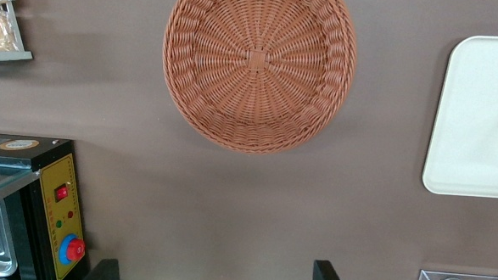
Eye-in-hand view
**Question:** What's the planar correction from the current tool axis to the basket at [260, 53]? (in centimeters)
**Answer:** Right: 4.2 cm and up: 16.2 cm

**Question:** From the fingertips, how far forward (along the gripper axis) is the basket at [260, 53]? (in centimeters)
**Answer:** ~40.9 cm

